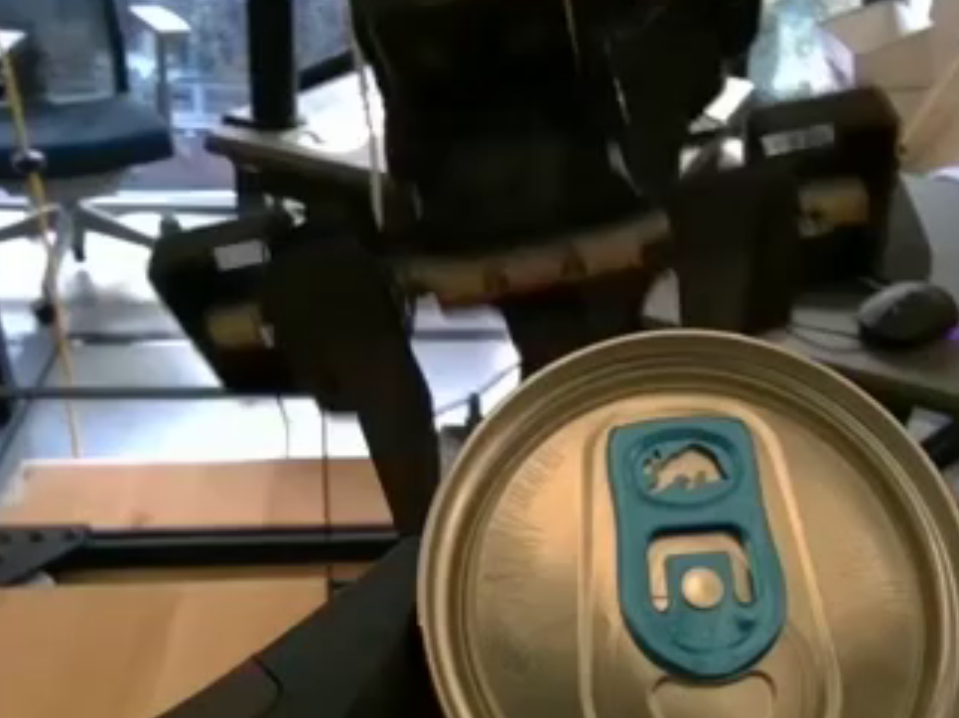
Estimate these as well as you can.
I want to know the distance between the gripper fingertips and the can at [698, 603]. Looks like 2.7 centimeters.
